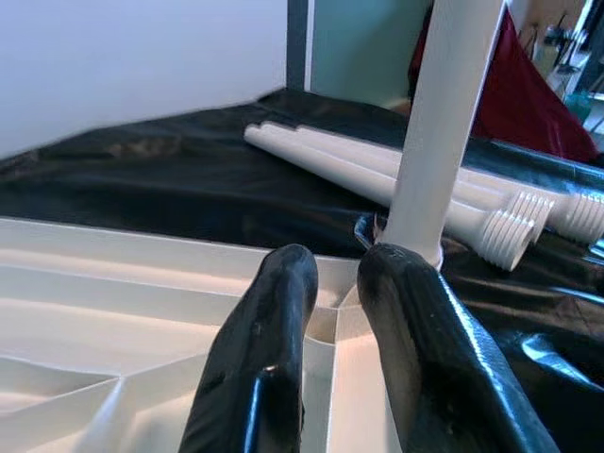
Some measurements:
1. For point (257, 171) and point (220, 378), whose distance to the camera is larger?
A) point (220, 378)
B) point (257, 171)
B)
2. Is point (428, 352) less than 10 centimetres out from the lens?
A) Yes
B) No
A)
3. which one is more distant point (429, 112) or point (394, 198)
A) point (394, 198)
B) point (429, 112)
A)
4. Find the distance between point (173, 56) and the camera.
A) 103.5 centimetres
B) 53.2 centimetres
B)
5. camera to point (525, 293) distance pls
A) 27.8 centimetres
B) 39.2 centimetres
A)
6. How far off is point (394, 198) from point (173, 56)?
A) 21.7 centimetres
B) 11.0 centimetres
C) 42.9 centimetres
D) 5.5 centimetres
C)
